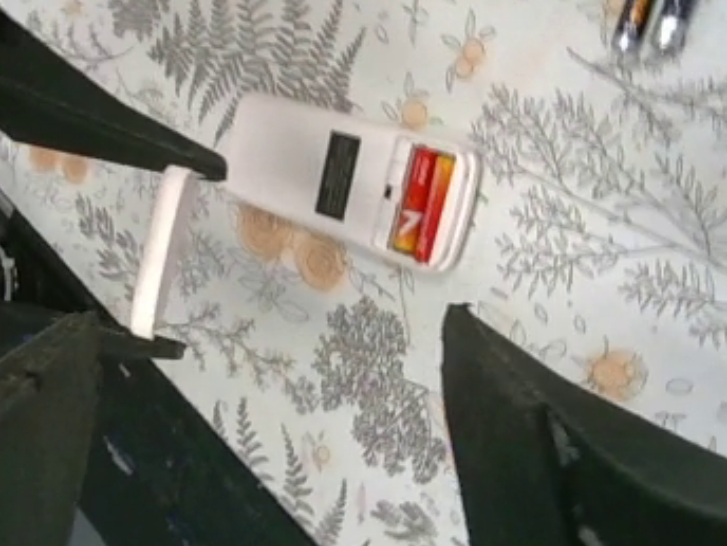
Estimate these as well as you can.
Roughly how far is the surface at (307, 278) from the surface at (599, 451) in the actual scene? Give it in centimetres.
About 31.1 centimetres
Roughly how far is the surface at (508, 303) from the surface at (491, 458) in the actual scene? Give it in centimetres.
About 21.6 centimetres
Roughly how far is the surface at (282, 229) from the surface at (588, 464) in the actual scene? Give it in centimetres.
About 32.8 centimetres
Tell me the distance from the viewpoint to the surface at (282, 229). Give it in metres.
About 0.406 metres
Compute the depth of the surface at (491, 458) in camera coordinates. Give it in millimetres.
About 121 millimetres
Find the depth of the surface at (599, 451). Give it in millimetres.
About 90 millimetres
